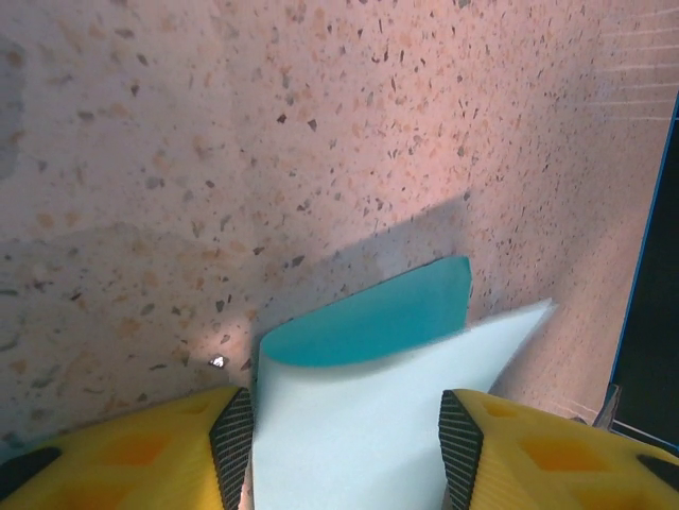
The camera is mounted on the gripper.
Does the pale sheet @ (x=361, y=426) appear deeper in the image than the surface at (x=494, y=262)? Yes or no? No.
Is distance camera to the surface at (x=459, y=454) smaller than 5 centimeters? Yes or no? No.
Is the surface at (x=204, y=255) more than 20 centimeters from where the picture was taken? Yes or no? No.
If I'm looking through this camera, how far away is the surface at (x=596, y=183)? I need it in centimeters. About 26.6 centimeters.
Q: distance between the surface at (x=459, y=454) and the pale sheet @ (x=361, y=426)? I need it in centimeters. About 5.7 centimeters.
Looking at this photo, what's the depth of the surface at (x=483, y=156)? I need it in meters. About 0.150 meters.
